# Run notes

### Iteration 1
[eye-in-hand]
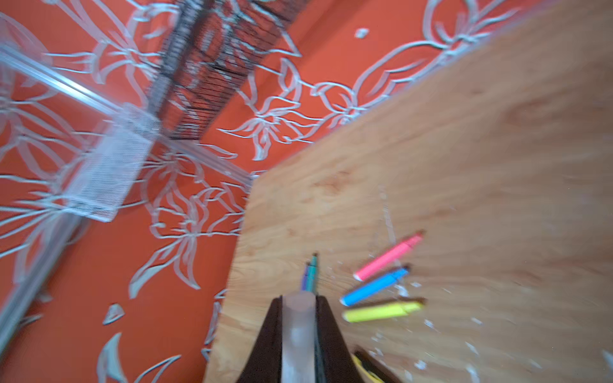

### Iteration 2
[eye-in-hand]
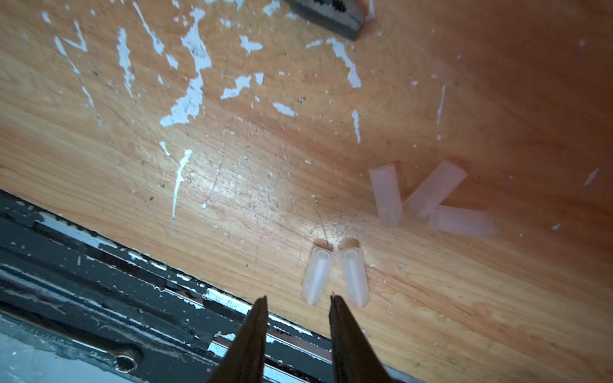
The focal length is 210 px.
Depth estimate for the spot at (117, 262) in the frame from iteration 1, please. approx. 565 millimetres
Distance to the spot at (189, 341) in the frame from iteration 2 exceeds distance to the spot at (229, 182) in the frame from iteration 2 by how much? approx. 38 millimetres
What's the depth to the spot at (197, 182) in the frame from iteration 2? approx. 152 millimetres
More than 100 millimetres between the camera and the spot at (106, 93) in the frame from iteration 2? yep
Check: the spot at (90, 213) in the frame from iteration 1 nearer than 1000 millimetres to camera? yep
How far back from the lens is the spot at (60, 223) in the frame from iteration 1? approx. 502 millimetres
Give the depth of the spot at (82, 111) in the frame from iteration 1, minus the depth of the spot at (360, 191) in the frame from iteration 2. 456 millimetres
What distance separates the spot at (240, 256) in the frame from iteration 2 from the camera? approx. 162 millimetres
